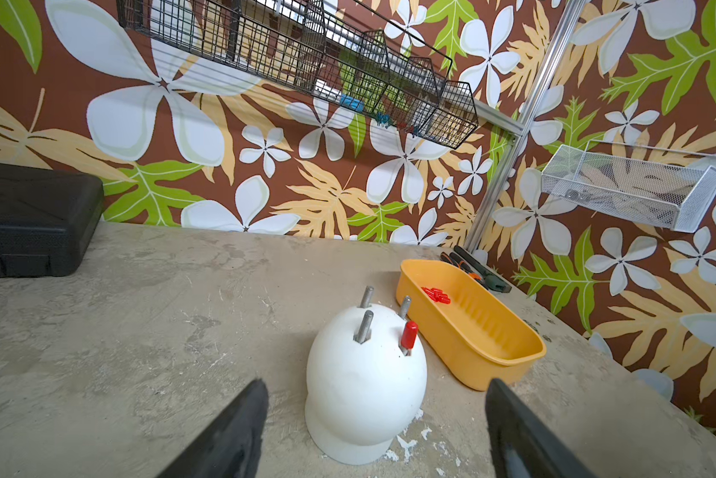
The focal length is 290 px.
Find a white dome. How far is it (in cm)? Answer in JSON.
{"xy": [365, 390], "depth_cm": 23.2}
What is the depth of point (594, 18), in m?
0.762
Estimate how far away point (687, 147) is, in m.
0.591
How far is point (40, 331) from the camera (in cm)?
27.7
